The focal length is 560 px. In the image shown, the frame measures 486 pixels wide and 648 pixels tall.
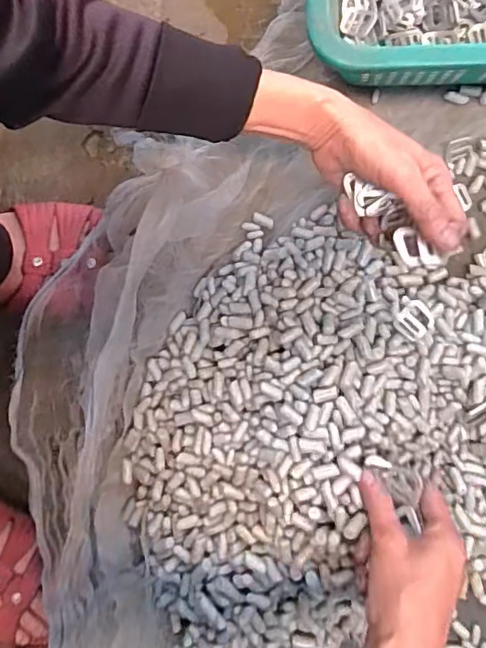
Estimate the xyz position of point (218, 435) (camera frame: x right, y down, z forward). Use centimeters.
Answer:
(-1.9, 8.2, 48.4)

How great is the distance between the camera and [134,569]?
551 millimetres

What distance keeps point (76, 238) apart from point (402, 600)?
1.184 ft

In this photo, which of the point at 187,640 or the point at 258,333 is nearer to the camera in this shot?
the point at 258,333

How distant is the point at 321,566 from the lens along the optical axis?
473 mm

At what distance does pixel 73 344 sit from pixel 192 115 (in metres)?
0.228

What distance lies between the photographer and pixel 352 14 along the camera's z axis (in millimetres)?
462

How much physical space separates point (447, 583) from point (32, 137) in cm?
49.7

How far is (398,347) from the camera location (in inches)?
18.22

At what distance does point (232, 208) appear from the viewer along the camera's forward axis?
0.507m

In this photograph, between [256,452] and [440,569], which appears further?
[256,452]

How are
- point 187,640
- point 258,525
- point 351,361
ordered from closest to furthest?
point 351,361 → point 258,525 → point 187,640

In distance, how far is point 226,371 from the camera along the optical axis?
48.4cm

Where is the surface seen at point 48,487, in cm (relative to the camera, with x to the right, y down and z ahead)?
(-15.6, 12.3, 50.1)

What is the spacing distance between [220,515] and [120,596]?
0.401 ft

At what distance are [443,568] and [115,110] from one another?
358mm

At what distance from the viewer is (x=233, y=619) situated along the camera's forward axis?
1.673 ft

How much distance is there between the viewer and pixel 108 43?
0.304m

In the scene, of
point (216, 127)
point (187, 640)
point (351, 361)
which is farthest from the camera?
point (187, 640)

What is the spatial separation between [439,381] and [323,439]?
0.357 feet

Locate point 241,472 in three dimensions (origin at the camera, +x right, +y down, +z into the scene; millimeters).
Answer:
(0, 109, 481)

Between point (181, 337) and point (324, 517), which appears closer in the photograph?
point (324, 517)

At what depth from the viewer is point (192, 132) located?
0.372 m
